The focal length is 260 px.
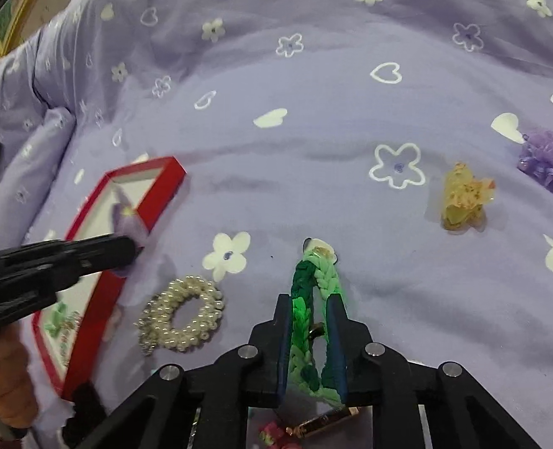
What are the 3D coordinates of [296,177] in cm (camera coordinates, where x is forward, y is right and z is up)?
(20.3, 1.5, 3.8)

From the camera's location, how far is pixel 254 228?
19.2 cm

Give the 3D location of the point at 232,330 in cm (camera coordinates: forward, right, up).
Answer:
(15.4, -3.0, -6.7)

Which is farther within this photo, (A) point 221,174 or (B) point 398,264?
(A) point 221,174

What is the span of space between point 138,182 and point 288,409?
33.6 centimetres

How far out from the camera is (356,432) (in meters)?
0.096

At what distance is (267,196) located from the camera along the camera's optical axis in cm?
20.4

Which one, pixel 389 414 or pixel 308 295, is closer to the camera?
pixel 389 414

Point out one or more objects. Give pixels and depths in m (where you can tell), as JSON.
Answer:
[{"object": "box", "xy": [161, 196], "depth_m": 0.254}, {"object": "pearl scrunchie", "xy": [182, 315], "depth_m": 0.175}, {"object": "gold clip", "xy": [328, 422], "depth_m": 0.092}, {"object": "green braided bracelet", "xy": [313, 279]}]

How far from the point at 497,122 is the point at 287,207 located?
224 mm

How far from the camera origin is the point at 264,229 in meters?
0.188

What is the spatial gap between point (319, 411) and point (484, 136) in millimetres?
252

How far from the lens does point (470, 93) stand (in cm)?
18.5

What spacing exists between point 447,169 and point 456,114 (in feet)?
0.262

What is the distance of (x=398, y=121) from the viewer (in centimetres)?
19.7

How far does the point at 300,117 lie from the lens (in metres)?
0.240

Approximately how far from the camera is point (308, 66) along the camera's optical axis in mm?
279
